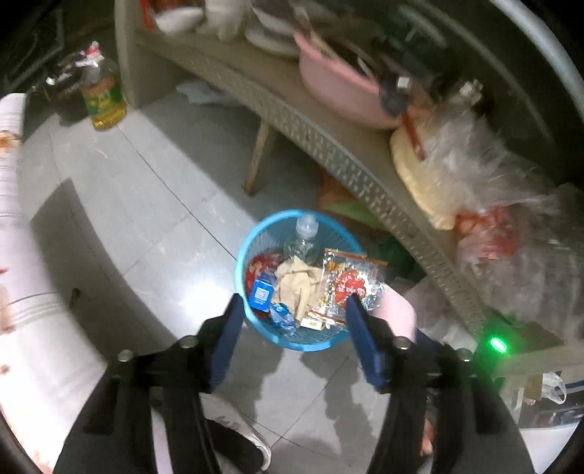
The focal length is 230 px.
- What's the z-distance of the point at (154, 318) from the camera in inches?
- I'd estimate 17.9 inches.
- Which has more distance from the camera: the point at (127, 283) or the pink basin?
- It would be the point at (127, 283).
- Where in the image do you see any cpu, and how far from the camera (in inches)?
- I can't find the cpu in this picture.
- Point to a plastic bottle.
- (305, 230)
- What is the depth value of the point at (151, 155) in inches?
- Somewhere near 22.7 inches.
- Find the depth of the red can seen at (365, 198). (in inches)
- The camera can't see the red can from here.
